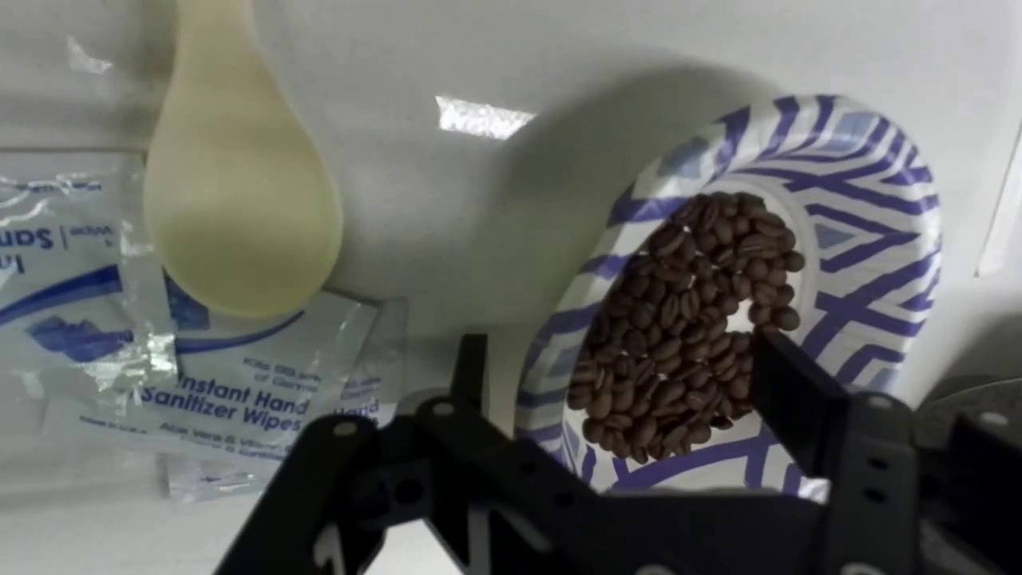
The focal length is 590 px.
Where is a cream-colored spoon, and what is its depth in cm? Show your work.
Position in the image: (243, 202)
Endpoints: (174, 64), (287, 311)
Size in the image = sqrt((287 - 174)^2 + (311 - 64)^2) = 272 px
True size ≈ 5.1 cm
Distance from the camera = focal length * true size / size in the image = 590 * 5.1 / 272 = 11.1 cm
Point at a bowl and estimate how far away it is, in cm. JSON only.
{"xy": [803, 150], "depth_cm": 14.6}
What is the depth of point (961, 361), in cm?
29.0
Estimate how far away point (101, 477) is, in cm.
13.4
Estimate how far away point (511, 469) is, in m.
0.09
